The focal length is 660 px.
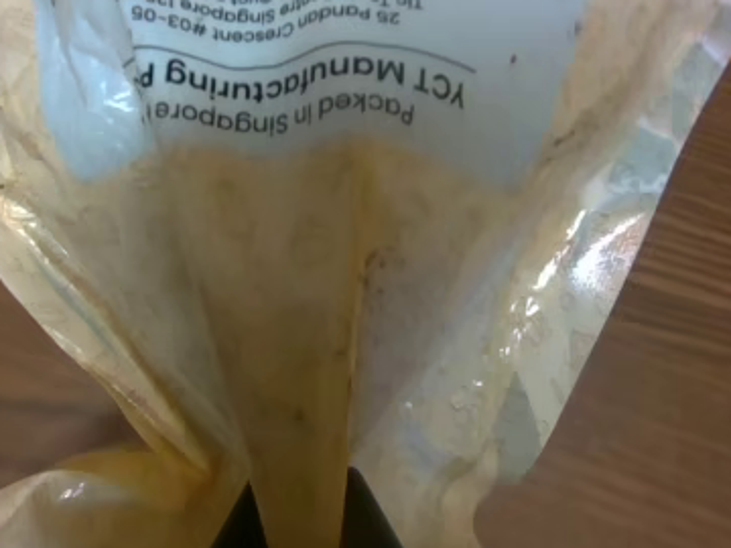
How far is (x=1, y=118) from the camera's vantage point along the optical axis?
196 millimetres

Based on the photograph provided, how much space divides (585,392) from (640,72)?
0.11 m

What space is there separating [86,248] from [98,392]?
0.152ft

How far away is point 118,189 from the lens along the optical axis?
20.1cm

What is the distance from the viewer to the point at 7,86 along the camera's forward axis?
0.20 metres

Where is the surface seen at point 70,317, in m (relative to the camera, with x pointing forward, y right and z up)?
(0.198, -0.092, -0.014)

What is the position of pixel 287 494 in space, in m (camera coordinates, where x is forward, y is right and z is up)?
(0.083, -0.010, -0.028)

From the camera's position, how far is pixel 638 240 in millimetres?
224

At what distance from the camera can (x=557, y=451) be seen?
0.22 meters

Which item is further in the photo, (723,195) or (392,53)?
(723,195)

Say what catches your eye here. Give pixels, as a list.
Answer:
- clear plastic bag (315, 206)

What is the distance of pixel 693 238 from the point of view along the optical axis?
9.11 inches

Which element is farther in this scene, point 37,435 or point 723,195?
point 723,195

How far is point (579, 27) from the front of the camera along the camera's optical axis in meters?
0.22

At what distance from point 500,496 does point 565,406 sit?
36 mm

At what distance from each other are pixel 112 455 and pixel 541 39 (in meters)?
0.19

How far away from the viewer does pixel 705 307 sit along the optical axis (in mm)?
230
